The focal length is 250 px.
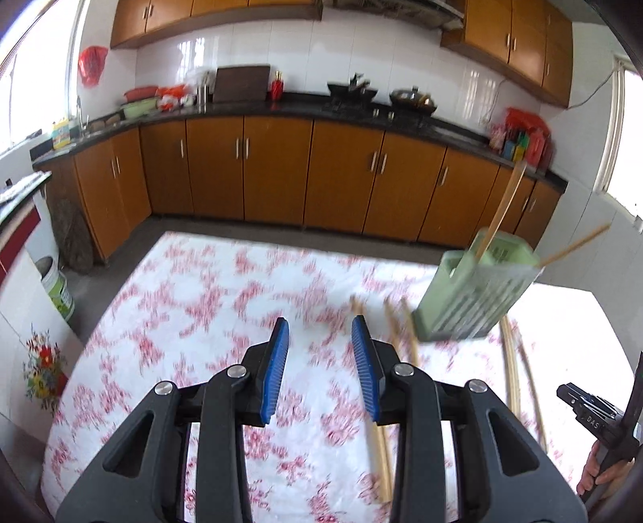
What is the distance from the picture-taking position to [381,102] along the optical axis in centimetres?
145.7

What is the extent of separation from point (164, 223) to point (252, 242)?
27.46 inches

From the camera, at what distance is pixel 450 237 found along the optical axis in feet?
4.900

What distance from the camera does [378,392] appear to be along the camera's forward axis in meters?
0.070

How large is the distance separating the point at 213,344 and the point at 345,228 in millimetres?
1322

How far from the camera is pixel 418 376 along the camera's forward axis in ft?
0.233

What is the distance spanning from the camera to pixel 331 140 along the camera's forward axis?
117.0cm

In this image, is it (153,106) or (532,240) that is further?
(532,240)

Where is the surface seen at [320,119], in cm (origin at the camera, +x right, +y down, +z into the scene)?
(0.1, -71.1, 110.1)

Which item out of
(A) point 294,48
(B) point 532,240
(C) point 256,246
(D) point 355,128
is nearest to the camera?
(C) point 256,246

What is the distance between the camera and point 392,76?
1.323 metres

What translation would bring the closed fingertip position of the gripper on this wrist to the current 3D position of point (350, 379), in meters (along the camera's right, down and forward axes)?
(0.032, 0.089, 0.110)

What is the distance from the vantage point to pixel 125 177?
3.573 ft

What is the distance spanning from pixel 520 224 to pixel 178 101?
2670mm

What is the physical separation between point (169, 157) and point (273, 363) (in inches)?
63.03

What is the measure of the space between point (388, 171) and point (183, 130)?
1.189 m

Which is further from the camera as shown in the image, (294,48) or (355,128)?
(294,48)

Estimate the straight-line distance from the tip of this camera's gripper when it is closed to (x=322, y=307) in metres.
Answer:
0.185

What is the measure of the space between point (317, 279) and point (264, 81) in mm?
1657

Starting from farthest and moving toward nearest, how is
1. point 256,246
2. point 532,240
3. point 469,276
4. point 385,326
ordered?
point 532,240, point 256,246, point 385,326, point 469,276

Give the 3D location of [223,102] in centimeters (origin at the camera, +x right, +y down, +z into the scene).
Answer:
(-68.5, -112.2, 139.1)

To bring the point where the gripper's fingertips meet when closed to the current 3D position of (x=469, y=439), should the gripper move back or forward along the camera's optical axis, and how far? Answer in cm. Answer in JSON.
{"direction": "back", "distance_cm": 8.2}

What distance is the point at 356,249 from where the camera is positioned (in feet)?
4.844

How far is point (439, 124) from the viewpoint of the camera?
1499mm

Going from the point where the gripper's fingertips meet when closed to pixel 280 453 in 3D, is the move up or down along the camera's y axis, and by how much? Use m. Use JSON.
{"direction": "down", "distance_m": 0.136}

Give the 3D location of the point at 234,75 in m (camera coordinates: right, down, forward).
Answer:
(-0.602, -1.307, 1.299)

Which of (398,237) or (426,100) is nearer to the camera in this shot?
(426,100)
